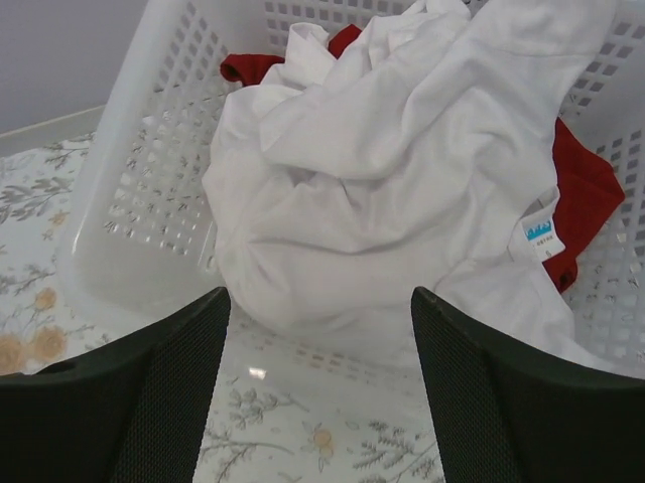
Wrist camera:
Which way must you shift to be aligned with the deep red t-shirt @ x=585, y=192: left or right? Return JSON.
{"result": "right"}

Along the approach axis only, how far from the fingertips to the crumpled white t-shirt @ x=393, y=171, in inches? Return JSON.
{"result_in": 4.0}

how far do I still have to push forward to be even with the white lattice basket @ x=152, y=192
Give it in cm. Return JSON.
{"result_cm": 11.6}

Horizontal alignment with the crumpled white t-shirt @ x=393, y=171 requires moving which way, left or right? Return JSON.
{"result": "right"}

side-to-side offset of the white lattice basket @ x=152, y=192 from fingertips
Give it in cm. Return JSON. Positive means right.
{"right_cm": -11.4}

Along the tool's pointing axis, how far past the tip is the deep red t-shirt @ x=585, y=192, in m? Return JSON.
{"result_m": 0.118}

